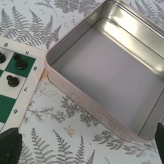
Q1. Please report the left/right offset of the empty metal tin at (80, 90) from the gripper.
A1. 16 millimeters left

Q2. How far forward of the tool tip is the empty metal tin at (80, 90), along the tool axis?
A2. about 95 millimeters

